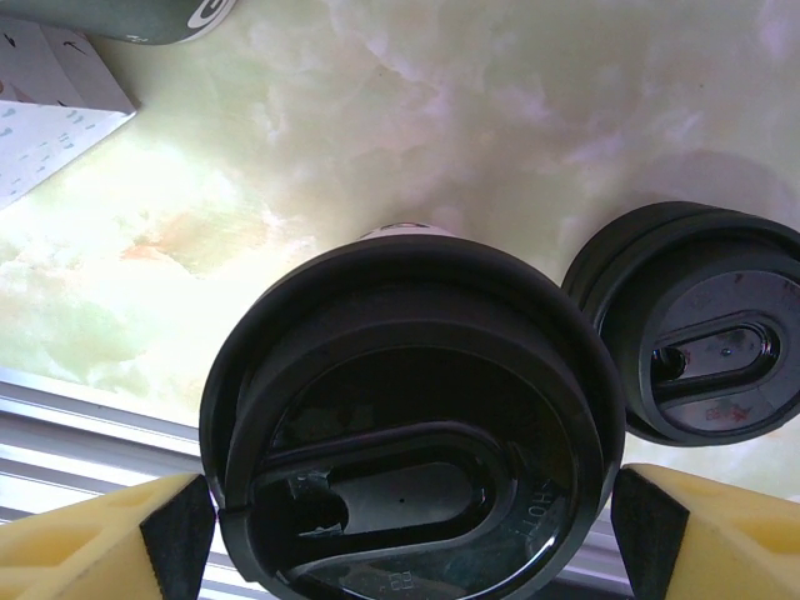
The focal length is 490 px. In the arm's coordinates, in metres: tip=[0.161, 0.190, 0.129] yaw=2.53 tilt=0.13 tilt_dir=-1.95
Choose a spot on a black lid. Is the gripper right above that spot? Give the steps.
Black lid: pixel (413, 440)
Going straight down, the gripper lands at: (412, 491)
Offset right in the image ≈ 0.000 m
Offset up in the image ≈ 0.015 m
Image right, in the arm's axes = (cos(yaw), sin(yaw)) = (cos(2.53), sin(2.53)) = (-0.819, 0.574)
Image up, in the arm's axes = (-sin(yaw), cos(yaw)) = (-0.574, -0.819)
Move = offset right * image right + offset up * image up = 0.000 * (-0.819, 0.574) + 0.015 * (-0.574, -0.819) = (-0.009, -0.012) m
Goal = tip + move = (0.161, 0.190) + (-0.009, -0.012) = (0.152, 0.178) m
Length of the move = sqrt((-0.009)^2 + (-0.012)^2) = 0.015 m
Lined up (within 0.02 m)? 0.015 < 0.02, so yes
